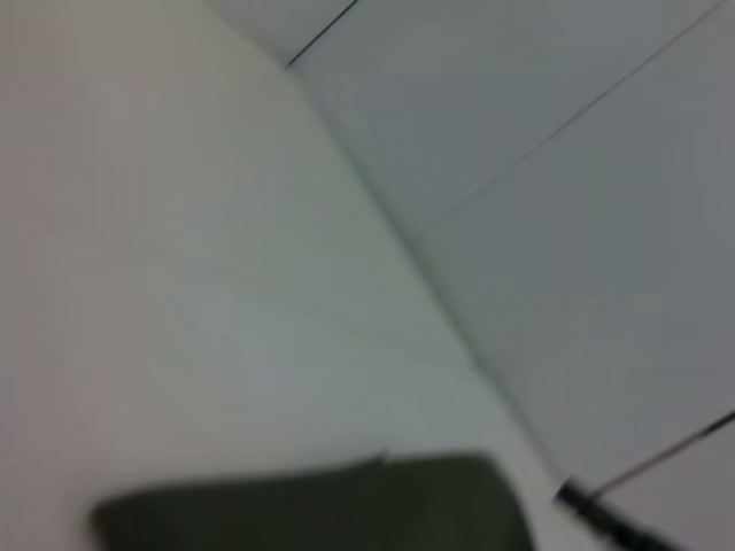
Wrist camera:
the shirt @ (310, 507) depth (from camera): 34.2 centimeters.
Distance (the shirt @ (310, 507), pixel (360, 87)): 76.8 centimeters.
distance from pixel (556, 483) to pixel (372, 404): 31.9 centimeters.
